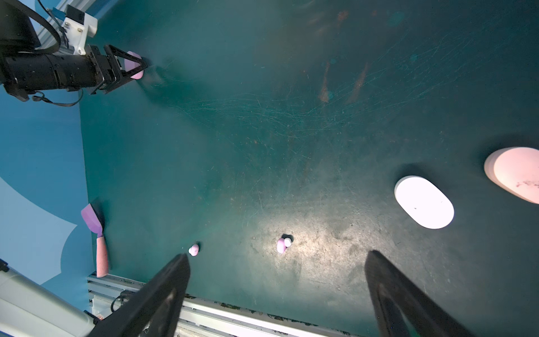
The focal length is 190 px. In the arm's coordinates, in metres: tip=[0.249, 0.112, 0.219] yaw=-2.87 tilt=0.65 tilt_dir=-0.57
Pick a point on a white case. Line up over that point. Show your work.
White case: at (424, 201)
Spot straight below the gripper: (332, 189)
Gap right in the image ≈ 0.103 m
Gap up in the image ≈ -0.001 m
Image right, in the arm's axes = (cos(yaw), sin(yaw)) = (cos(-2.87), sin(-2.87)) = (-0.963, -0.268)
Image up, in the arm's axes = (-sin(yaw), cos(yaw)) = (0.268, -0.963)
Move = gap right × image right + gap up × image up = 0.103 × (-0.963, -0.268) + (-0.001) × (0.268, -0.963) = (-0.099, -0.027) m
New position = tip + move = (0.249, 0.112) + (-0.099, -0.027) = (0.150, 0.085) m
Distance to move = √((-0.099)² + (-0.027)²) = 0.103 m
Lined up before the move (within 0.02 m)? 0.103 ≥ 0.02, so no
